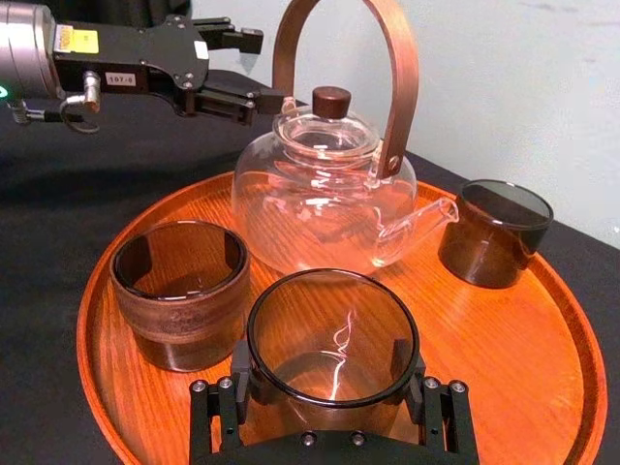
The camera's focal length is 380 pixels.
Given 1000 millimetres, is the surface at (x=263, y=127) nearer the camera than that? Yes
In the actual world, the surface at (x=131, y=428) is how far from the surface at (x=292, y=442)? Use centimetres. 10.7 centimetres
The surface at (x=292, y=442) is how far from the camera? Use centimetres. 12.1 centimetres
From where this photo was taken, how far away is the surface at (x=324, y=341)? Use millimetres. 198 millimetres
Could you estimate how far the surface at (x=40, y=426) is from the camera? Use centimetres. 18.8 centimetres
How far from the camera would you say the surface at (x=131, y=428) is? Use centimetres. 18.5 centimetres
